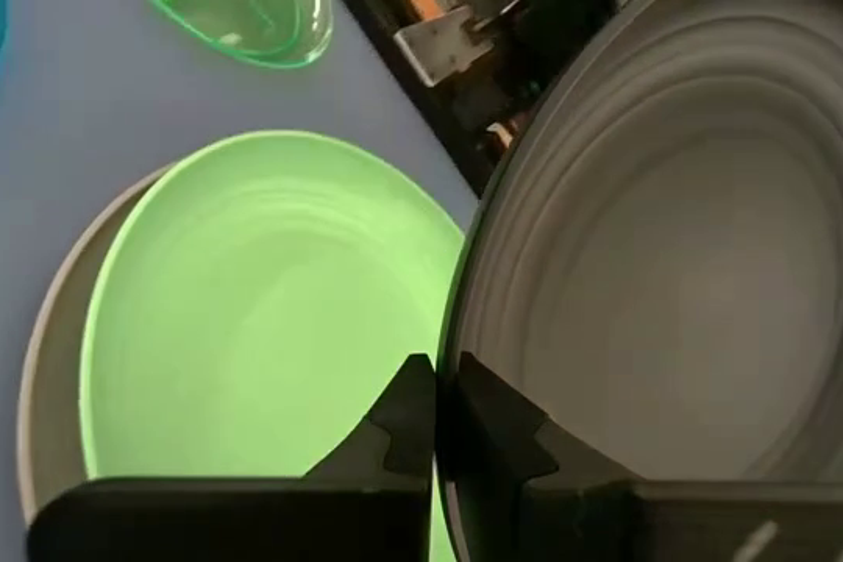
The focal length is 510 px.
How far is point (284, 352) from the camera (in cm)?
22.4
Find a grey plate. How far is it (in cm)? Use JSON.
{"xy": [42, 392], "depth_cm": 15.6}
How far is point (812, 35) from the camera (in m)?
0.119
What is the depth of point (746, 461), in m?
0.142
